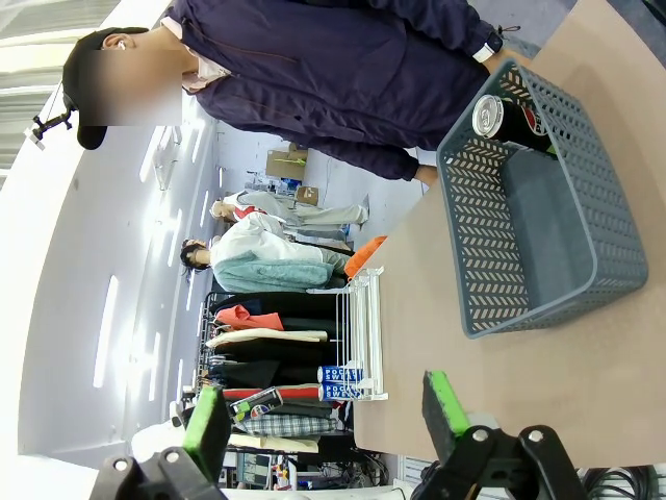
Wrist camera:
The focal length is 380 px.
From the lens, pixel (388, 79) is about 579 millimeters away.
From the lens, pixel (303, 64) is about 566 millimeters away.
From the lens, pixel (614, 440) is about 305 millimeters away.
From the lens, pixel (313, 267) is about 1720 millimeters away.
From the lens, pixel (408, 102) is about 614 millimeters away.
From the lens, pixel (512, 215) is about 531 millimeters away.
